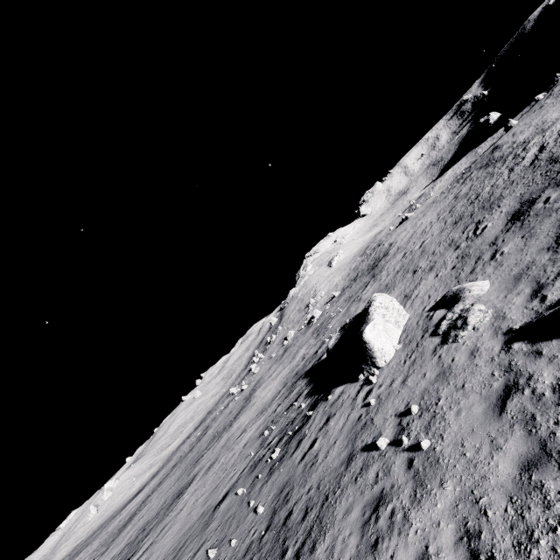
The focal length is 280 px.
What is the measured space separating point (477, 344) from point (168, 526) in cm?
2407

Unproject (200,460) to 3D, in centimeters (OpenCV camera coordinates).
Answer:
(-871, 1988, 3081)

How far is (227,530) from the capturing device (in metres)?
12.4

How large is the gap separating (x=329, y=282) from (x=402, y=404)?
70301 millimetres

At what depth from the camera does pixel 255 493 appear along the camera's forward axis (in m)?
13.2

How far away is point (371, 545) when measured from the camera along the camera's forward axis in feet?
20.3

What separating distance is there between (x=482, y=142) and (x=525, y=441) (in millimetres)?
79226

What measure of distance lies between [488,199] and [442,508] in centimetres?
2391

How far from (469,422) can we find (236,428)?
27818 mm

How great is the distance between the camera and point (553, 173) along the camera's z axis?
15.9 m

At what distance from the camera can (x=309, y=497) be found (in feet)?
31.1

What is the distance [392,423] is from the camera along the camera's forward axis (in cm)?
912

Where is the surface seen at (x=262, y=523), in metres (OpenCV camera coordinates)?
(-0.68, 9.19, 10.55)

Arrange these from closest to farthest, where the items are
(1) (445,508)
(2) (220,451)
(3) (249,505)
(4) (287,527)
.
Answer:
1. (1) (445,508)
2. (4) (287,527)
3. (3) (249,505)
4. (2) (220,451)

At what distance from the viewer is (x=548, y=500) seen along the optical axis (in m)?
4.41

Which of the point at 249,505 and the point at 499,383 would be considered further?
the point at 249,505

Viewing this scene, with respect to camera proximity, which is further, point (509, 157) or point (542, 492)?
point (509, 157)

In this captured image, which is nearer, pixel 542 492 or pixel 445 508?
pixel 542 492

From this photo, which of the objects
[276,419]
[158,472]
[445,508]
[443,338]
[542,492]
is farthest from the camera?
[158,472]

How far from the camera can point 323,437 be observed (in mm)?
12211

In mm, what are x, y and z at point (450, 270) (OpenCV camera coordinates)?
(10304, -556, 16953)

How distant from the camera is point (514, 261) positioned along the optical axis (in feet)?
37.4

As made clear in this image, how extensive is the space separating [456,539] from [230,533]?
1066 centimetres
